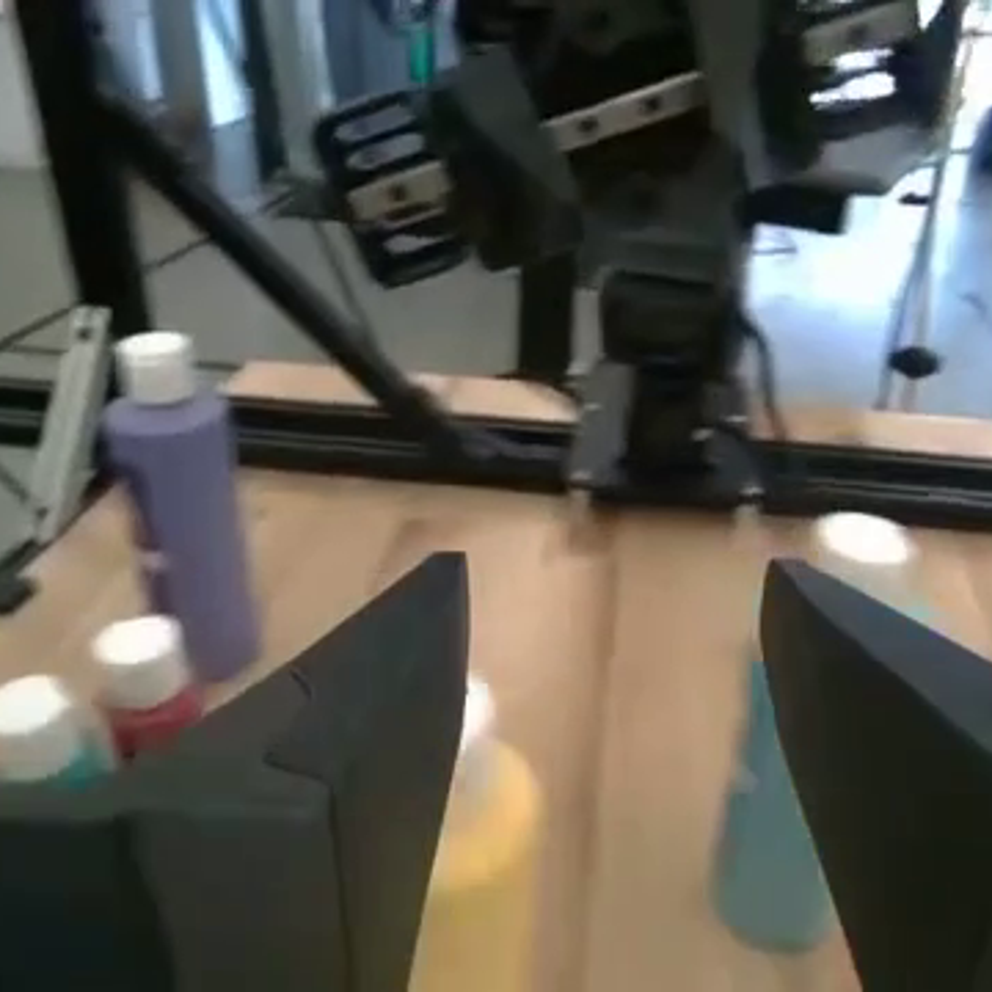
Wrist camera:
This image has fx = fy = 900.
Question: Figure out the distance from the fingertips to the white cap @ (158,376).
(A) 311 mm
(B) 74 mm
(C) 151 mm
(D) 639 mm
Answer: (A) 311 mm

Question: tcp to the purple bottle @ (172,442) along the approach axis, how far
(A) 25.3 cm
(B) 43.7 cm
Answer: (A) 25.3 cm

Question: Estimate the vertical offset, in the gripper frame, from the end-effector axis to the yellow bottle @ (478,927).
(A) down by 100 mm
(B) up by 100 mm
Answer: (A) down by 100 mm

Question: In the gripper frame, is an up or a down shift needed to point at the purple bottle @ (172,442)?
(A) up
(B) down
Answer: (B) down

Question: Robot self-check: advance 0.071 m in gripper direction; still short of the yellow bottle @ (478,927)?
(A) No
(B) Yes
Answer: (A) No

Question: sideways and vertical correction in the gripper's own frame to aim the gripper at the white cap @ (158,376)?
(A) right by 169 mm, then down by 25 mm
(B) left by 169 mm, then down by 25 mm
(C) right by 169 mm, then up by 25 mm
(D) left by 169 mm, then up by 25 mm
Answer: (B) left by 169 mm, then down by 25 mm

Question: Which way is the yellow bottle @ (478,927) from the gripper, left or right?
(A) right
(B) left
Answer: (B) left

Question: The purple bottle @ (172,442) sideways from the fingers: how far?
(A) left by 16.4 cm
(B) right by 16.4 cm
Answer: (A) left by 16.4 cm

